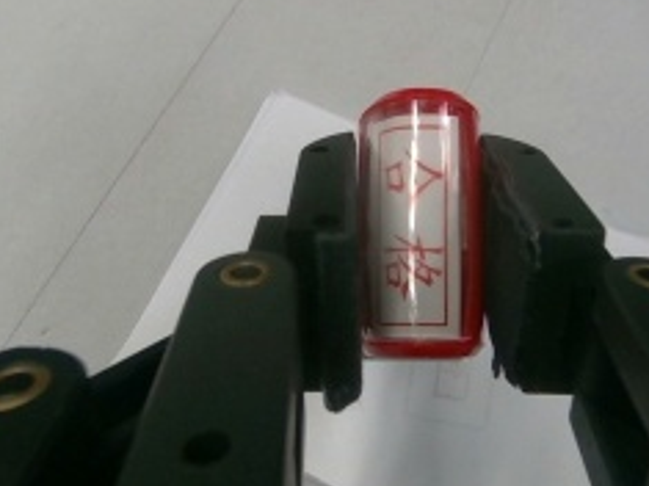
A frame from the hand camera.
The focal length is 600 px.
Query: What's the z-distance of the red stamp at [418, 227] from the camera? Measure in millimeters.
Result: 101
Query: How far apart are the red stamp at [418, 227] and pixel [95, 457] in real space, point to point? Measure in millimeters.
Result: 59
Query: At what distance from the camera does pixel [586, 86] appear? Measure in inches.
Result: 8.2
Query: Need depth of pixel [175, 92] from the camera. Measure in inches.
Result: 8.4
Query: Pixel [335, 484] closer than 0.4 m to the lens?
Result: Yes.
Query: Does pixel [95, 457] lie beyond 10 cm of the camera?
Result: No.
